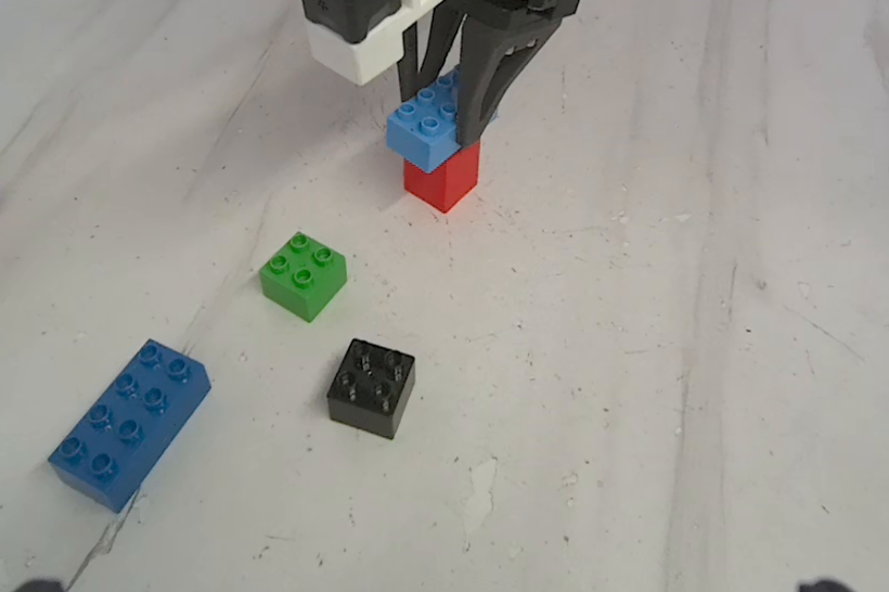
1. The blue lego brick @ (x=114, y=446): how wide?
Around 3.6 centimetres.
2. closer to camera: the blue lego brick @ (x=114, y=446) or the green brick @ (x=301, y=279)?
The blue lego brick.
